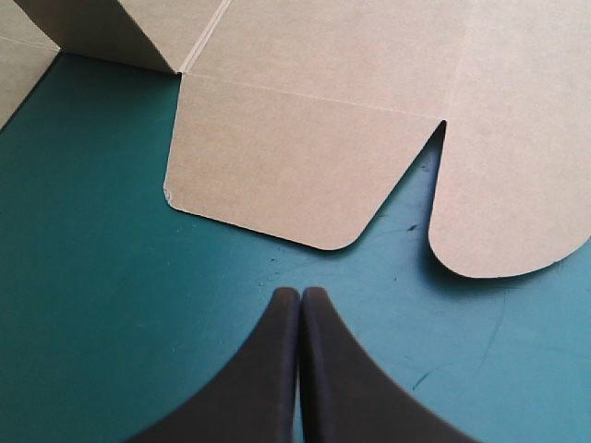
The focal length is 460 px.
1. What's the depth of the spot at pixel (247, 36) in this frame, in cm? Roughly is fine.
34
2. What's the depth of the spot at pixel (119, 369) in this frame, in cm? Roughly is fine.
23
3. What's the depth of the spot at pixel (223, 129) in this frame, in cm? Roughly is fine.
30
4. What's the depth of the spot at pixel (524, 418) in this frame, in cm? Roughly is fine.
21
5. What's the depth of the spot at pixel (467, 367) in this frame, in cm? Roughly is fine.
22
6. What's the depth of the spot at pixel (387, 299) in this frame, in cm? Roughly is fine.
24
